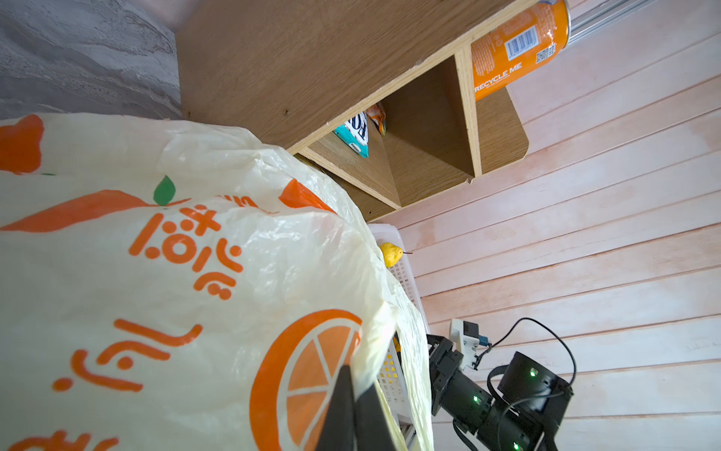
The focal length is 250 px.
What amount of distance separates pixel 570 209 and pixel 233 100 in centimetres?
67.7

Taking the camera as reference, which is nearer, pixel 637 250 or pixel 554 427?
pixel 554 427

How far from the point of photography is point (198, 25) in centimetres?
33.8

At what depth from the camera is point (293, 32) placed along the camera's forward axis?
249 mm

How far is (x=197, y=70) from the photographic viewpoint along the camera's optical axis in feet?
1.081

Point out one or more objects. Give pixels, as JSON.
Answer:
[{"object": "thin cream orange-printed plastic bag", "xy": [156, 273]}]

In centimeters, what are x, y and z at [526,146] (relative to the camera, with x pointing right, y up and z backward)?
(28.4, 13.3, -41.3)

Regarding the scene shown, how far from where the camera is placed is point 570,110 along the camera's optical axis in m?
0.573

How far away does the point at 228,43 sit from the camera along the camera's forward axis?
0.988 feet

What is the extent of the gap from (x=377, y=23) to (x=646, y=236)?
65.1 centimetres

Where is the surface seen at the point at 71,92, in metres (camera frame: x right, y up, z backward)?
(-0.268, 0.126, -0.241)

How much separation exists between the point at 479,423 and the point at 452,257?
37.7 cm

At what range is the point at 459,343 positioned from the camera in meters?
0.416

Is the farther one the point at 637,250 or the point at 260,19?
the point at 637,250

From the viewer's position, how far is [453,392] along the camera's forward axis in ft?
1.194

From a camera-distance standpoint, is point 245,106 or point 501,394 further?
point 501,394

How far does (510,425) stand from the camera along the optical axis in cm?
32.8

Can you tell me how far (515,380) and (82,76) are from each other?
1.959 ft
